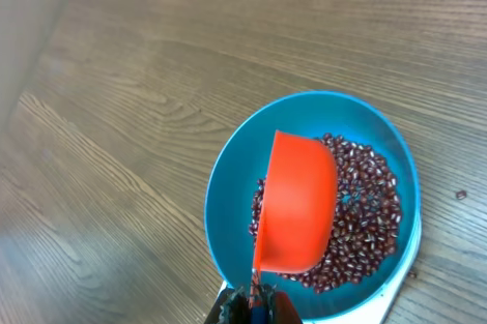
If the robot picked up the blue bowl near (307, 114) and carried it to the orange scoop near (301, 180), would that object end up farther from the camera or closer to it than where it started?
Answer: closer
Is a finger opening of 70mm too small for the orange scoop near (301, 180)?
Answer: no
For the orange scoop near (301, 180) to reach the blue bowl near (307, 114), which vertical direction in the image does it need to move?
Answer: up
